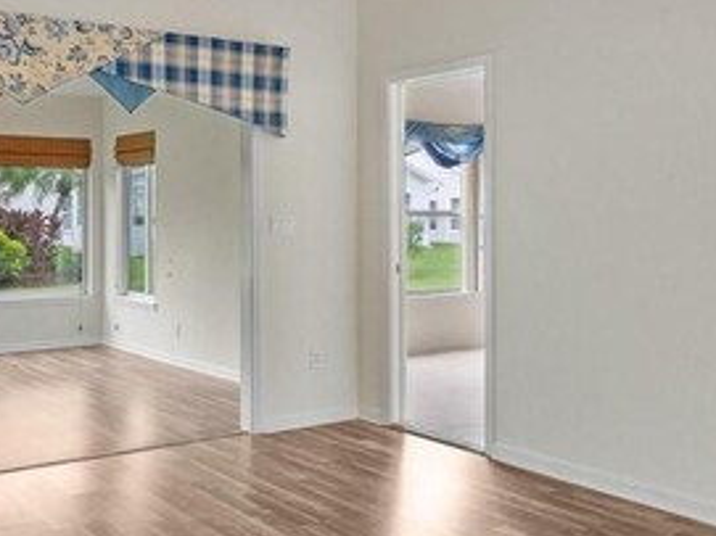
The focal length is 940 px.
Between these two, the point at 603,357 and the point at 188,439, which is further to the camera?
the point at 188,439

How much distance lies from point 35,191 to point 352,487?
5.72 metres

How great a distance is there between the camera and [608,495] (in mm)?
4536

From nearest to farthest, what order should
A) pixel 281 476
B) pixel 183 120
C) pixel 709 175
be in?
pixel 709 175 → pixel 281 476 → pixel 183 120

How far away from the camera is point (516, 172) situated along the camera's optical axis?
4962 millimetres

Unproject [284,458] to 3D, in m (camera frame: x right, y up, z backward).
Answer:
(-0.40, -1.02, -5.16)

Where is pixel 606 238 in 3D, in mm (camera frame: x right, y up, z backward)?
(1193, 146, -4500)

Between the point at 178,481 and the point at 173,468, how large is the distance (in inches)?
9.7

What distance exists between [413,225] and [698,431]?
4982 millimetres

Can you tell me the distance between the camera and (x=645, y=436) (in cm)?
439

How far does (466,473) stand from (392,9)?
2.79 m

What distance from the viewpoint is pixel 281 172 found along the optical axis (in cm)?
571

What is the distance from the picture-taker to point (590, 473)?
4.65 meters

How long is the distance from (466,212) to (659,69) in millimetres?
4868

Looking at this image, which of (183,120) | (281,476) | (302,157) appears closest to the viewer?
(281,476)

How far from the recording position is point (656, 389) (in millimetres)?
4335

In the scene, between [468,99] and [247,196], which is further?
[468,99]

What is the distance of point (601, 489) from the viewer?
459cm

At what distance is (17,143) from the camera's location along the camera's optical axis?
343 inches

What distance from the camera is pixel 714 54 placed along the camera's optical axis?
13.1 feet

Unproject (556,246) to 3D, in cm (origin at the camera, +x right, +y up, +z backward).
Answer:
(101, 11, -477)

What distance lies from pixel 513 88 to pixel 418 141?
11.9ft
